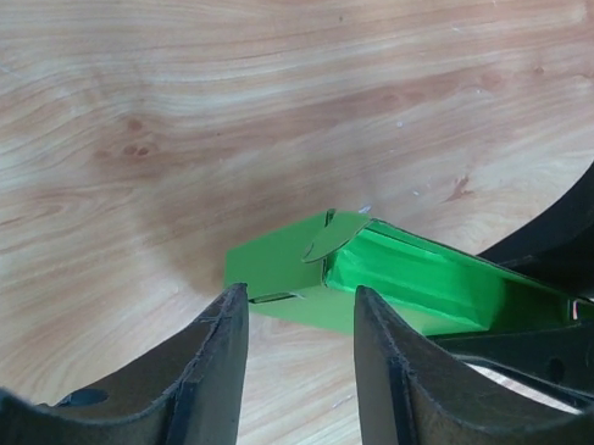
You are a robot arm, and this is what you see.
What distance separates point (377, 133) from point (7, 4) in centimeters?
Approx. 17.9 cm

What depth does the camera see point (7, 4) at in centimeters?
Approx. 20.0 cm

Let me know the depth of point (377, 133). Use centimeters.
Approx. 28.8 cm

Could you tell me how far apart point (279, 37) and point (318, 293) really are in centimeters?
Approx. 14.8 cm

How far is point (560, 178) located from point (273, 372) in centimeters?
Approx. 25.2 cm

how far away is point (279, 37) from the camera in this shot
Use centimeters.
Approx. 25.7 cm

